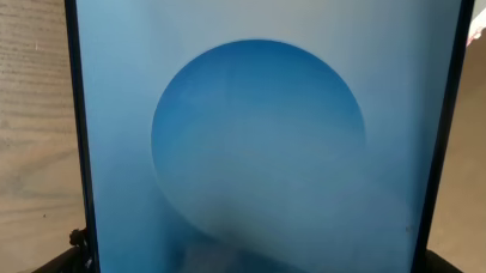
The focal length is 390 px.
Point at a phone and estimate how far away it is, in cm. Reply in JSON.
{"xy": [269, 28], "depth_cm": 7.0}
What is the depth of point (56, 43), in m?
0.183
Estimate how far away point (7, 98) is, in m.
0.191
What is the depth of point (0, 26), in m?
0.162
